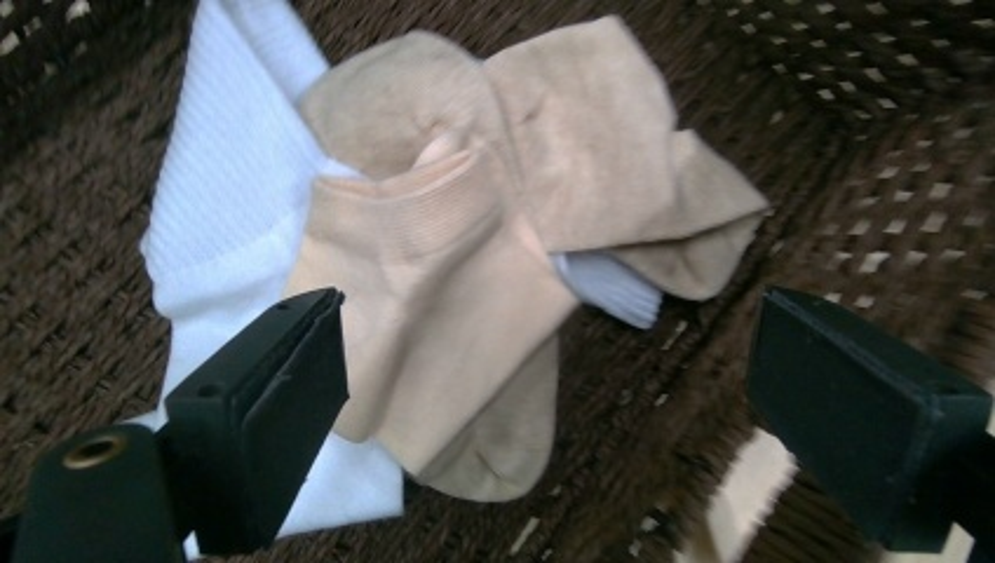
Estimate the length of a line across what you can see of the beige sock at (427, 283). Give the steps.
True span ≈ 16.1 cm
Edges: (348, 62), (503, 497)
Span in the image = sqrt((503 - 348)^2 + (497 - 62)^2) = 462 px
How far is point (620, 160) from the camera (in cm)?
18.2
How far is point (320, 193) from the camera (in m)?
0.163
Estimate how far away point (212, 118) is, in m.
0.160
